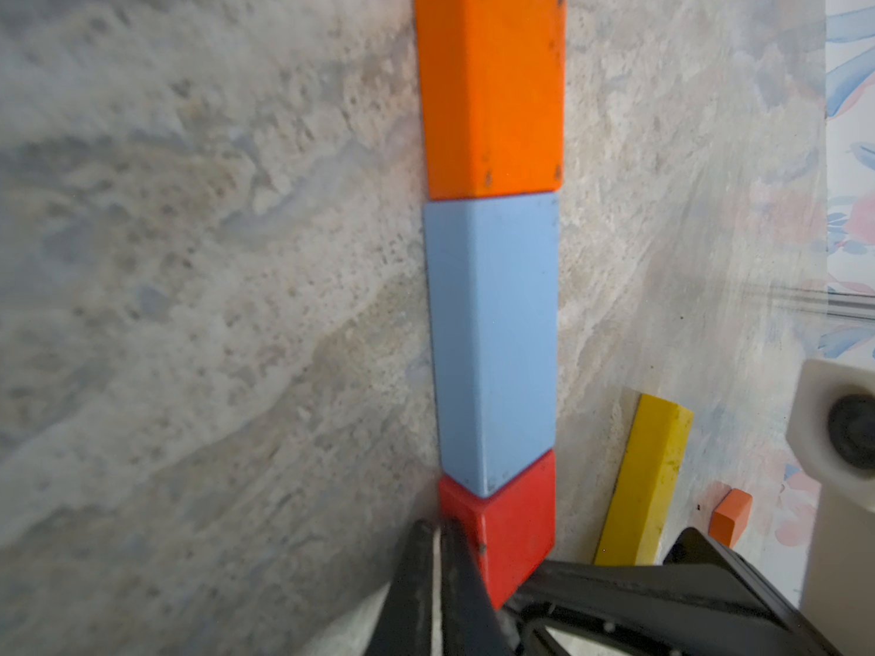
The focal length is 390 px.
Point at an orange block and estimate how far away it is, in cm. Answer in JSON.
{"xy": [490, 0], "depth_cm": 6.7}
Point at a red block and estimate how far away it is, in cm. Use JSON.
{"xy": [510, 522], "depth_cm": 9.4}
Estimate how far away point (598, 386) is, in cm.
14.8
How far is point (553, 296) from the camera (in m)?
0.092
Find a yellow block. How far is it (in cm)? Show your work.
Pixel: (662, 423)
Opposite edges: (618, 478), (672, 494)
Apparent size = √((672 - 618)² + (494 - 478)²) = 56 px
Physical size ≈ 2.6 cm
Depth = focal length × physical size / apparent size = 390 × 2.6 / 56 = 18.1 cm
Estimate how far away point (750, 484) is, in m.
0.413
